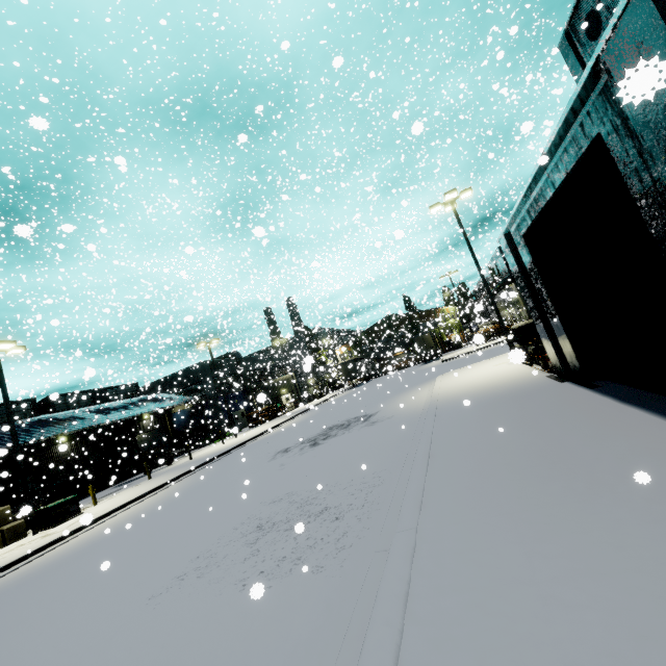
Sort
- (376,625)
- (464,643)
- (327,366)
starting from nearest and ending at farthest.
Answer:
(464,643)
(376,625)
(327,366)

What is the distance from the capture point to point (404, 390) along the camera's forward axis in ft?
80.3

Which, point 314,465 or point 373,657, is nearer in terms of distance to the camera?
point 373,657

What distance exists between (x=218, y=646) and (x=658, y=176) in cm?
788

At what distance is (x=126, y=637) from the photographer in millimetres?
5086

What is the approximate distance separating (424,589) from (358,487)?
181 inches

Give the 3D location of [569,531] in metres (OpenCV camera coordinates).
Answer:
(2.55, 2.13, 3.58)

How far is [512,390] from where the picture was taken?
11.1 meters

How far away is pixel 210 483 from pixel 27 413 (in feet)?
102

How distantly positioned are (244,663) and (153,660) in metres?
1.56

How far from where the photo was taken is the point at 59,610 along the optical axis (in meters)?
7.00

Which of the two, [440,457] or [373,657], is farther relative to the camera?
[440,457]

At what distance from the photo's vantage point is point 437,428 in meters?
9.72

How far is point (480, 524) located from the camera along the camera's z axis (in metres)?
4.26

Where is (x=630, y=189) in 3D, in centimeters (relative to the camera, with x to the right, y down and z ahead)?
(407, -196, 456)

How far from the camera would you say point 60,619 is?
6547mm

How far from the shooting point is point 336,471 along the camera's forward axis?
32.5ft

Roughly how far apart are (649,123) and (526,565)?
4.79m

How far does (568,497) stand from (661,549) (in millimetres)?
1243

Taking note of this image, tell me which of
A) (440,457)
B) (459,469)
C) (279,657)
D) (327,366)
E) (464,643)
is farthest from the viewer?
(327,366)

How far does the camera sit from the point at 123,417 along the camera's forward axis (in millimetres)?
32562

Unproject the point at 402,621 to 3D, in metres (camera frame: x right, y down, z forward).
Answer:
(0.66, 2.74, 3.16)

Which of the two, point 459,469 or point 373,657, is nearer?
point 373,657
